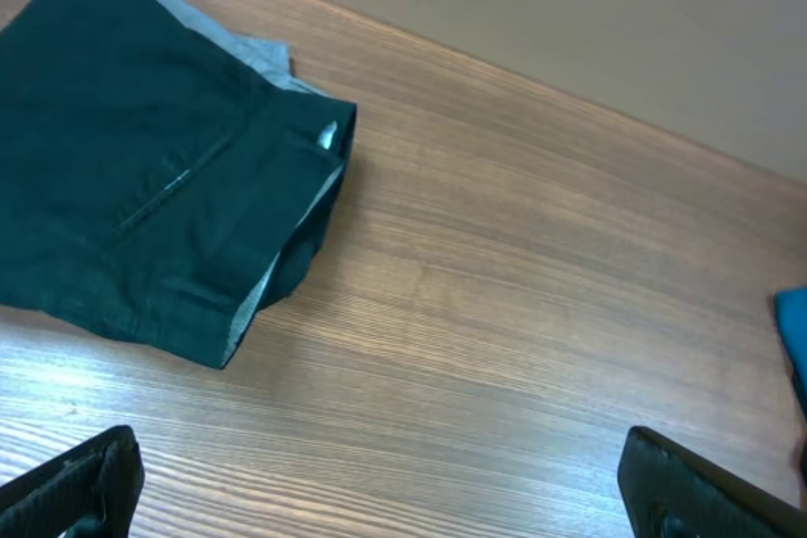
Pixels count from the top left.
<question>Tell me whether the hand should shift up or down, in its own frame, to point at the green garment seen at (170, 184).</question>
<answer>For pointing at the green garment seen at (170, 184), the required vertical shift in the gripper's frame is down.</answer>
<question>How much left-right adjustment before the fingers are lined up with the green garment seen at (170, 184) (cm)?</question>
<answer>Measured left/right from the fingertips, the green garment seen at (170, 184) sits 16.2 centimetres left.</answer>
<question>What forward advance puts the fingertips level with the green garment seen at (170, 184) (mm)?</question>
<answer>Only counting the approach direction, the green garment seen at (170, 184) is forward of the fingertip plane by 293 millimetres.</answer>
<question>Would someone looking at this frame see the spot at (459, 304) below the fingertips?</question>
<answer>No.</answer>
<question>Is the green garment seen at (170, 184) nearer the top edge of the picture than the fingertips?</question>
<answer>Yes.</answer>
